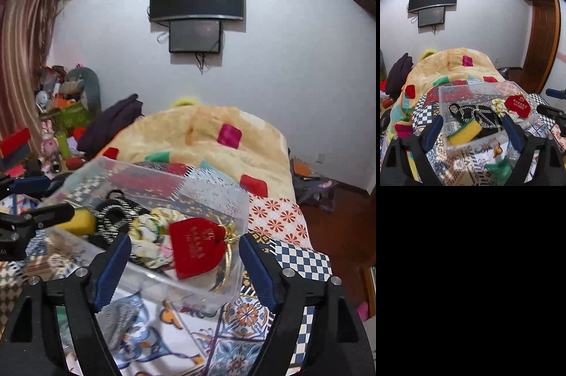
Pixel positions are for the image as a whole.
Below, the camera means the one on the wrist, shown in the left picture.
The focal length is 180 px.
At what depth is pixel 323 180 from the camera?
1069 millimetres

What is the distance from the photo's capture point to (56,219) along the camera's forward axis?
12.3cm

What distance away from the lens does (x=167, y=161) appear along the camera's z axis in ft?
1.75

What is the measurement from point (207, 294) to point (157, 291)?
0.201 ft

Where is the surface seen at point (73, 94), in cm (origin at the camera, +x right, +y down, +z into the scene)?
(-111.4, -93.3, 131.3)

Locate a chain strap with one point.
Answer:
(115, 217)

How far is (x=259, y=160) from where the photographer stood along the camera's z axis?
1.966 ft

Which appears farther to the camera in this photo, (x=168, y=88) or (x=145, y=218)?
(x=168, y=88)

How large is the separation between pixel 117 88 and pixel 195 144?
4.390 feet

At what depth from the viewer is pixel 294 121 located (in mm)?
1240

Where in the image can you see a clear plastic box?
(218, 200)

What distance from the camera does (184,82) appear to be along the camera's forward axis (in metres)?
1.30

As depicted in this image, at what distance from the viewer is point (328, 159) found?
131.4 cm

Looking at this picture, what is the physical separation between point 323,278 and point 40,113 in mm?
2189

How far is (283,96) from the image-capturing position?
114.9 cm

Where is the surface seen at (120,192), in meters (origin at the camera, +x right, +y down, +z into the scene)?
(-0.125, 0.008, 0.316)

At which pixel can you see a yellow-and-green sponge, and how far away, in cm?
[80, 223], 19.0 cm

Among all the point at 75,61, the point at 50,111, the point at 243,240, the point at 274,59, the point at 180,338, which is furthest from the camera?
the point at 75,61

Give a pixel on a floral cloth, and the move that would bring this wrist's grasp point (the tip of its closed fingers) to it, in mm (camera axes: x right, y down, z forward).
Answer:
(154, 240), offset (-35, 20, 65)

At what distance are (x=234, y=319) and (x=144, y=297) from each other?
115mm

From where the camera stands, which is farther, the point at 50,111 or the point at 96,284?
the point at 50,111
